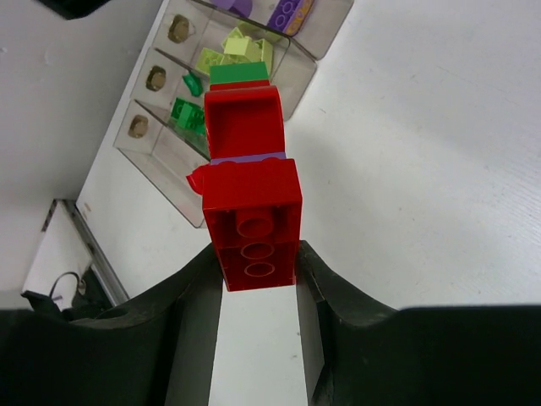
**Question:** the camera and pixel (462, 222) more than 400mm apart?
**Answer:** No

**Question:** What depth would a depth sensor at the camera report for pixel (20, 145) in mm?
**Answer:** 637mm

**Question:** In this picture, how far from the camera is pixel (189, 364) in mm?
**Answer:** 84mm

